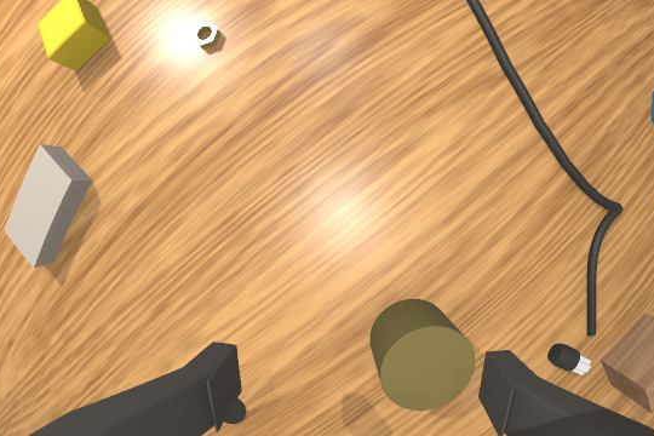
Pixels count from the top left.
[request] Gripper-to-block seen at x=46, y=205 alignment offset, please.
(A) left 170 mm, down 55 mm
(B) left 170 mm, up 55 mm
(C) right 170 mm, up 55 mm
(D) right 170 mm, down 55 mm
[reply] (B) left 170 mm, up 55 mm
[request] Up or down from the gripper's aim in the wrist cam: how far to the cube seen at x=73, y=33?
(A) up 145 mm
(B) down 145 mm
[reply] (A) up 145 mm
[request] Give the sideways, vertical and forward/back distances from the fingertips to the block seen at x=649, y=361.
(A) right 188 mm, down 50 mm, forward 60 mm
(B) left 188 mm, up 50 mm, forward 60 mm
(C) left 188 mm, down 50 mm, forward 60 mm
(D) right 188 mm, up 50 mm, forward 60 mm
[reply] (A) right 188 mm, down 50 mm, forward 60 mm
[request] Quick one: gripper-relative move to the nut seen at x=202, y=29, all three components?
(A) left 84 mm, up 144 mm, forward 64 mm
(B) right 84 mm, up 144 mm, forward 64 mm
(C) right 84 mm, down 144 mm, forward 64 mm
(D) left 84 mm, down 144 mm, forward 64 mm
[reply] (A) left 84 mm, up 144 mm, forward 64 mm
